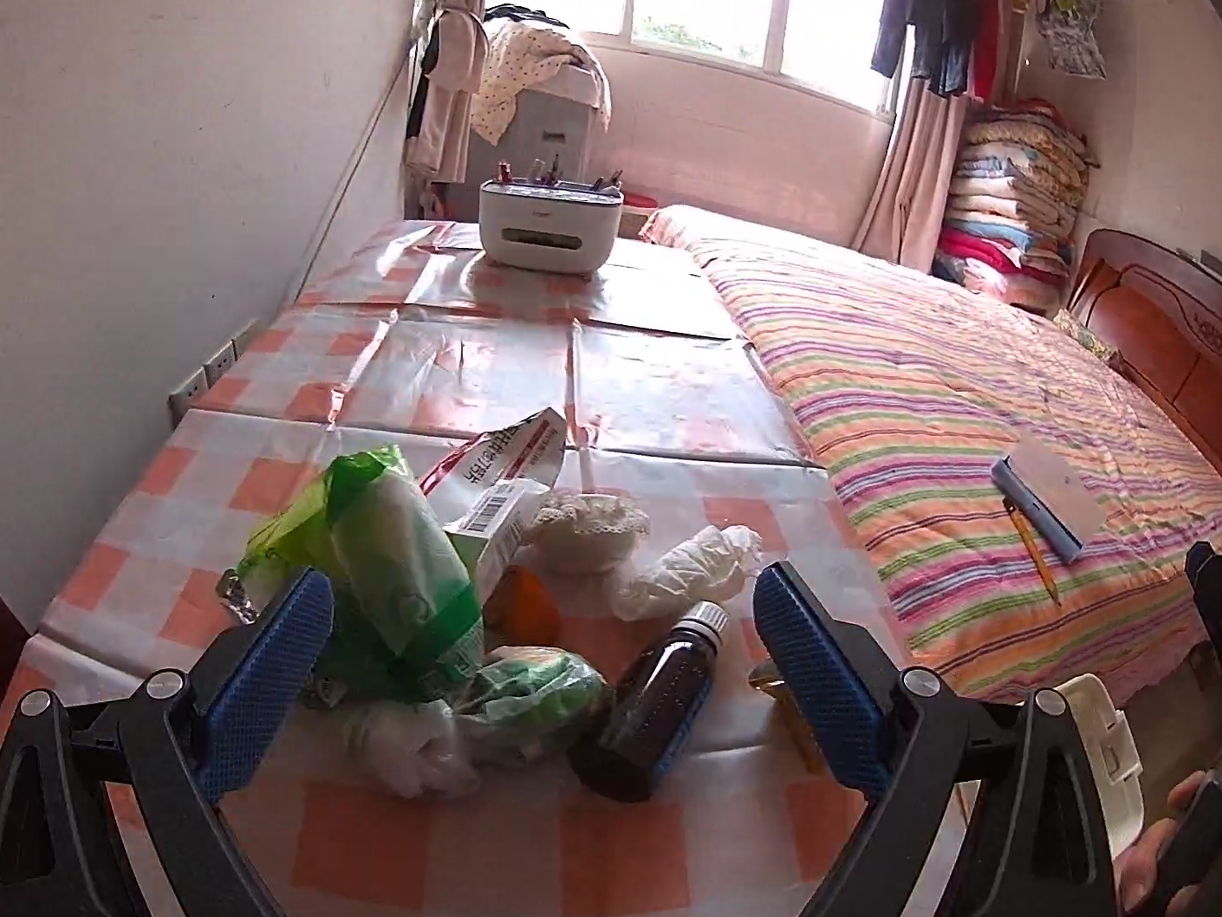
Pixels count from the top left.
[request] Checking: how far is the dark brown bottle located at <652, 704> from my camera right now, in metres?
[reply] 0.203 metres.
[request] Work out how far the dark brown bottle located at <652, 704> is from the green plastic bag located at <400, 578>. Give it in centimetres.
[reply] 11.8 centimetres.
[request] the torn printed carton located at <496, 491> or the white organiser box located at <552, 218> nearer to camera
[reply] The torn printed carton.
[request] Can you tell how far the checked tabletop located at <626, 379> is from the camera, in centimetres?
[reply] 52.2 centimetres.
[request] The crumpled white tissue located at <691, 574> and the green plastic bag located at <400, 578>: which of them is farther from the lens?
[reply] The crumpled white tissue.
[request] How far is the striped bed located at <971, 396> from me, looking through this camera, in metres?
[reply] 0.596 metres.
